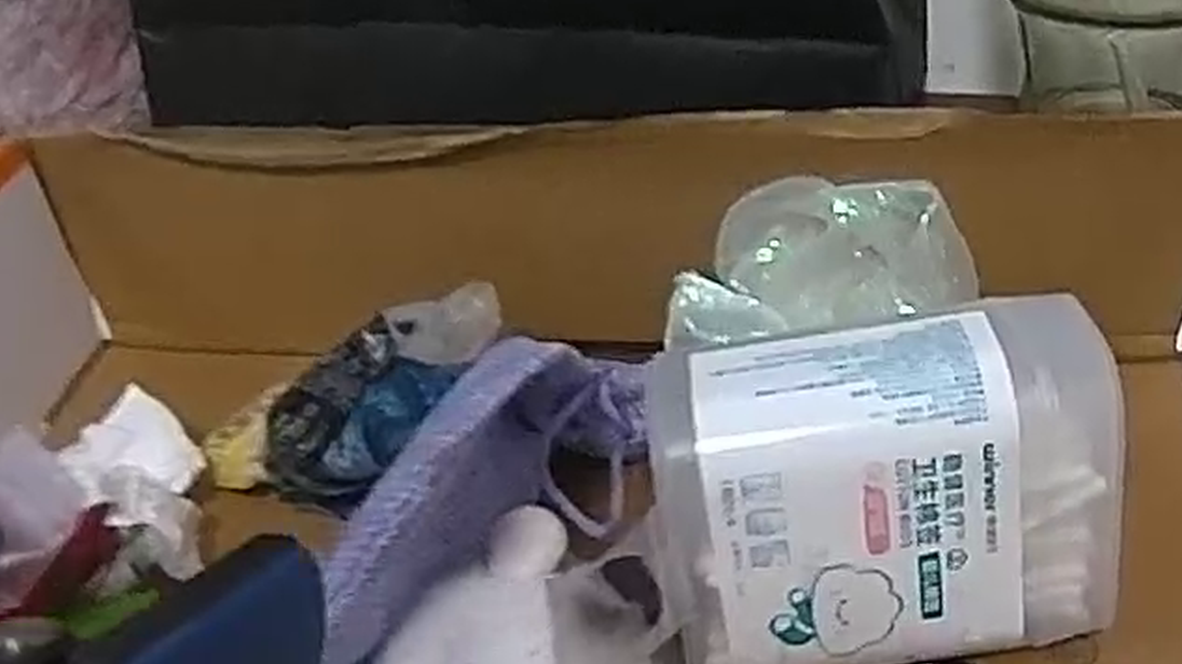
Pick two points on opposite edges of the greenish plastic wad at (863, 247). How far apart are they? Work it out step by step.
True size: about 5.6 cm
Endpoints: (707, 268), (961, 235)
Size in the image = sqrt((961 - 707)^2 + (268 - 235)^2) = 256 px
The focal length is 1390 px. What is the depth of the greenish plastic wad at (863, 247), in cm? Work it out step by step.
Distance from the camera = focal length * true size / size in the image = 1390 * 5.6 / 256 = 30.4 cm
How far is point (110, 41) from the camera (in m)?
0.479
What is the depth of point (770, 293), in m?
0.291
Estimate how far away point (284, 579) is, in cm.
11.9
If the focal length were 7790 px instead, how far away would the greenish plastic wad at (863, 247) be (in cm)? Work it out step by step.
Distance from the camera = focal length * true size / size in the image = 7790 * 5.6 / 256 = 170.4 cm
